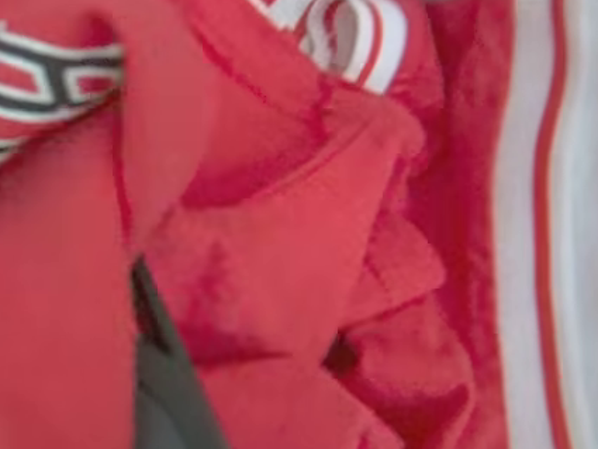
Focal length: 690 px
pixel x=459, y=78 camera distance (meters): 0.18
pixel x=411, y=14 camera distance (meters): 0.18
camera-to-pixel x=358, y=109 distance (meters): 0.16
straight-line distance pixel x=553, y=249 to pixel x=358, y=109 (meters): 0.05
